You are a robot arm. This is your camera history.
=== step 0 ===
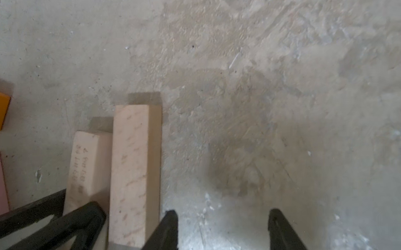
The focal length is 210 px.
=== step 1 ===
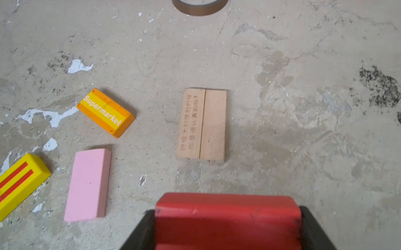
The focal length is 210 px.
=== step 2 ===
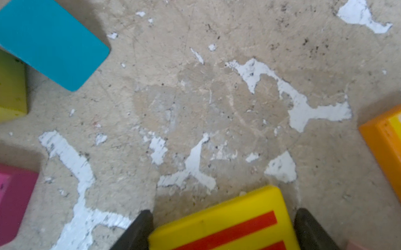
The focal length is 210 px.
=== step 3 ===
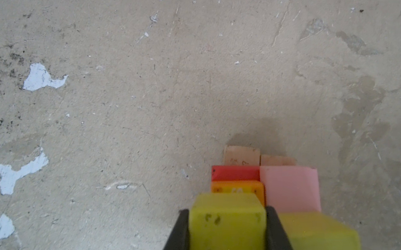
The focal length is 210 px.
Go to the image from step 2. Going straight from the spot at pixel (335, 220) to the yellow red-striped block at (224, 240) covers 2.2 in.
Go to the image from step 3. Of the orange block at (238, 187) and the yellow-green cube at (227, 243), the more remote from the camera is the orange block.
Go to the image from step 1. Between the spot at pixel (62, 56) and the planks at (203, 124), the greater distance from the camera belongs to the spot at pixel (62, 56).
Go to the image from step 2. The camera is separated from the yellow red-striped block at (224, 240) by 3.3 in.
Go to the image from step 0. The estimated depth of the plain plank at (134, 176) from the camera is 5.1 in.
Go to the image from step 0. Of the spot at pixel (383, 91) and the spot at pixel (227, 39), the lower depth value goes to the spot at pixel (383, 91).
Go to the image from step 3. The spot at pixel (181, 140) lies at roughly 6.4 in from the camera.
